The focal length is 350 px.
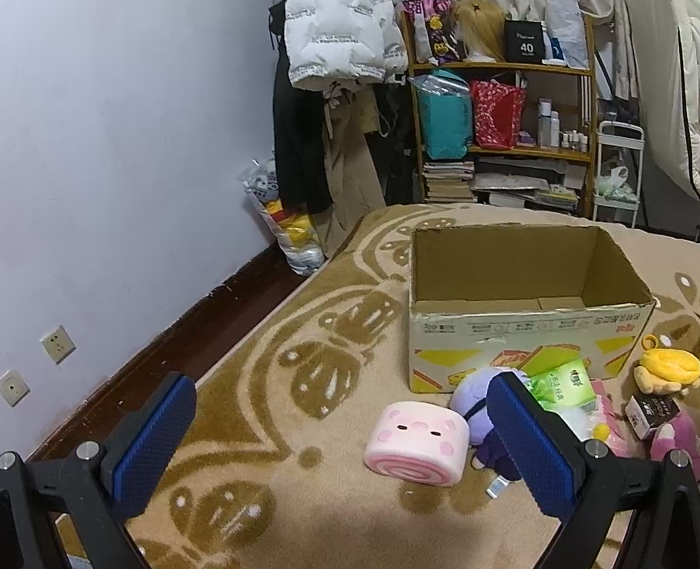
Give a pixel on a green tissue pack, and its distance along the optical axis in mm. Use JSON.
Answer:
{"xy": [563, 386], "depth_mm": 257}

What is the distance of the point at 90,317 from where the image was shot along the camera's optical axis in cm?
79.2

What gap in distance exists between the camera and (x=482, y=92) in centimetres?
101.1

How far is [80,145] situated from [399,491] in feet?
3.395

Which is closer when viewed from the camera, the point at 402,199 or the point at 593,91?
the point at 593,91

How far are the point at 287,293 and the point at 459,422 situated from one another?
1.167 m

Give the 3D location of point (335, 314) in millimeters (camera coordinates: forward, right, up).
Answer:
(460, -20, -40)

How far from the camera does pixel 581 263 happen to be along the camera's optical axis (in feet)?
1.186

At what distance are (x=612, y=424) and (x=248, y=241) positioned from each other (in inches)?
51.66

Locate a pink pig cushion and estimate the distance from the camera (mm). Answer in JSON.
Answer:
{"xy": [417, 442], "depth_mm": 228}

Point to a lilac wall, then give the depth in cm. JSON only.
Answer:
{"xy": [67, 134], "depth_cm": 62.3}

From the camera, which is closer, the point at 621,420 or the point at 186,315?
the point at 621,420

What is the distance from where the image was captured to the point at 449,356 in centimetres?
29.0

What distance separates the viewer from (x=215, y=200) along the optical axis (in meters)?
1.143

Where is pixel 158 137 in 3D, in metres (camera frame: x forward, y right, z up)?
(0.884, -0.594, 0.454)

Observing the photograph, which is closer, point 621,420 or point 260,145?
point 621,420

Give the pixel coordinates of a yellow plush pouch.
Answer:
(669, 369)

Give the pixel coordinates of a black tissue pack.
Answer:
(652,411)

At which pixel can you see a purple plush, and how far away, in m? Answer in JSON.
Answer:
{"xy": [476, 397], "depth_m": 0.262}

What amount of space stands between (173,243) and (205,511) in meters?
0.966

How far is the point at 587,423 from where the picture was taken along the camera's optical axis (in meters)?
0.221

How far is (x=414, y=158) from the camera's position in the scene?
1.277m

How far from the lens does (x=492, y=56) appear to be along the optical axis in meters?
0.961
